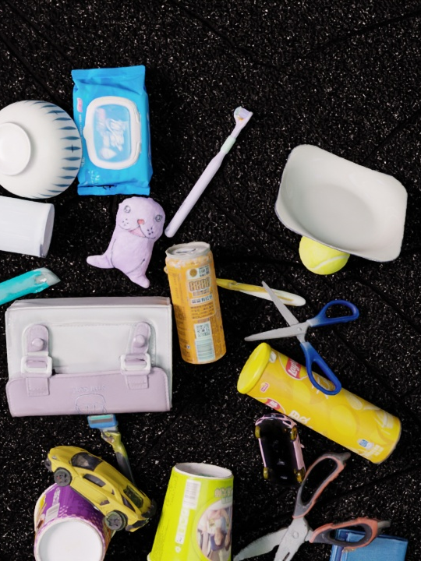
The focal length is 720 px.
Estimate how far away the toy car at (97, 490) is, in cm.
89.9
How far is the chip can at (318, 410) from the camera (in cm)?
93.6
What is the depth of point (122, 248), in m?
0.877
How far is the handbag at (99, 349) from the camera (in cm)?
88.4
